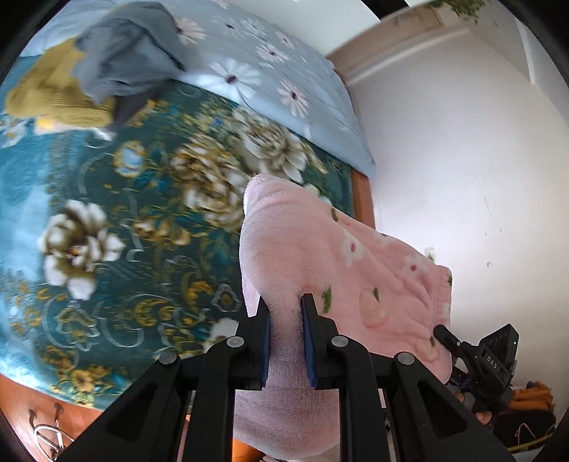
Q1. How far into the scene is the surface at (163,323), counting from the camera, in inches?
A1. 12.3in or so.

Q2. Need the closer of the surface at (448,150) and the surface at (234,191) to the camera.
A2. The surface at (234,191), it seems.

Q3. Estimate the camera's range to the surface at (145,220). Report lengths in inches.
A3. Estimated at 13.0in.

Q4. Is it the surface at (435,131) or the surface at (151,262) that's farther from the camera?
A4. The more distant is the surface at (435,131).

Q5. Judging from the image, how far is the surface at (163,323) from the surface at (448,150), in inches?
A5. 90.0in or so.

Q6. Let me know the depth of the surface at (123,352). Report lengths in inches.
A6. Close to 10.0in.

Q7. Straight-line distance, the surface at (234,191) to the surface at (435,131), in inches?
A7. Approximately 85.1in.

